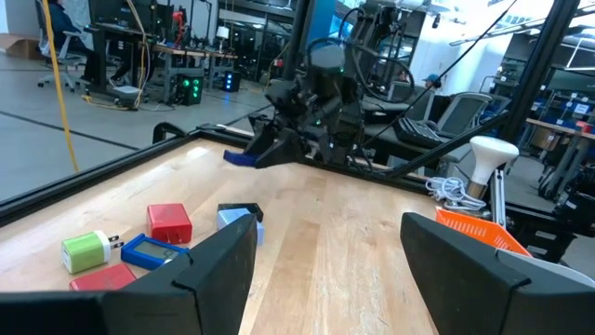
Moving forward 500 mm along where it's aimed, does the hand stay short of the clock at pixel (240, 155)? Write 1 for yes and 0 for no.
0
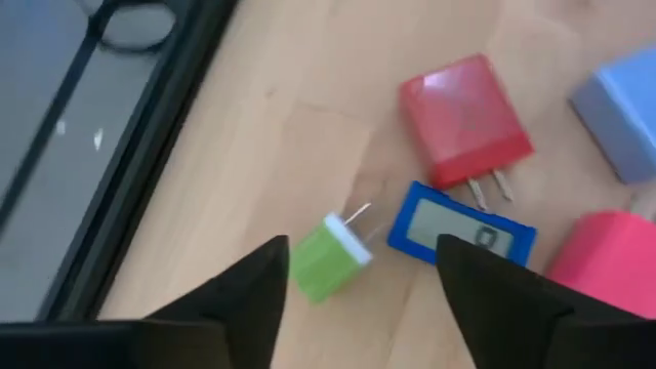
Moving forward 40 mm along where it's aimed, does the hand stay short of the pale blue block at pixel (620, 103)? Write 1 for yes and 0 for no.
1
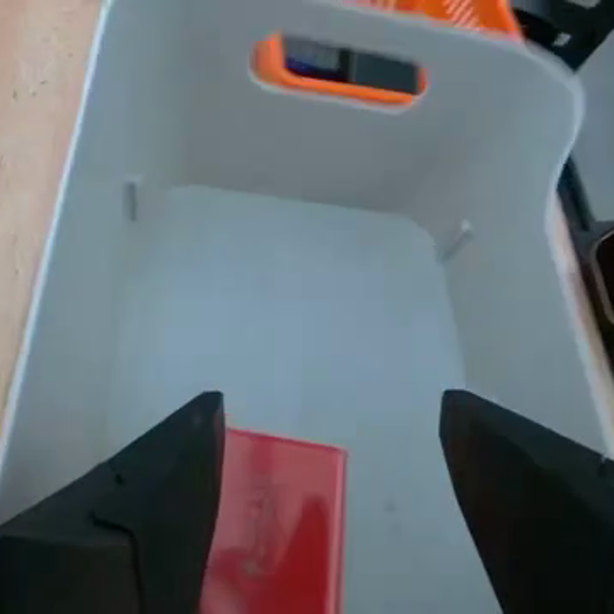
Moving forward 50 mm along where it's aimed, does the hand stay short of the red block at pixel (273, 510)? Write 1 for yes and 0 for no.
0
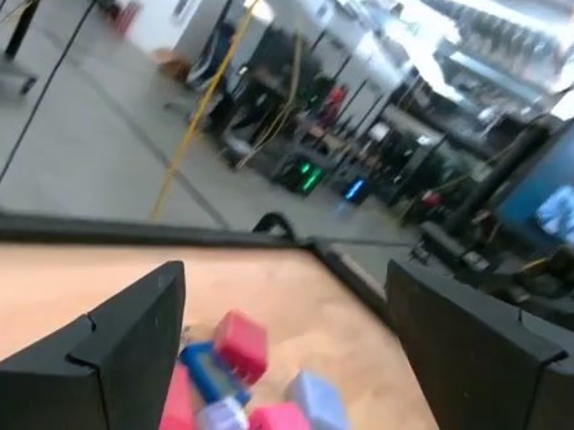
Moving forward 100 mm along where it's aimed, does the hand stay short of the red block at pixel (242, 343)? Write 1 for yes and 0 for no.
1
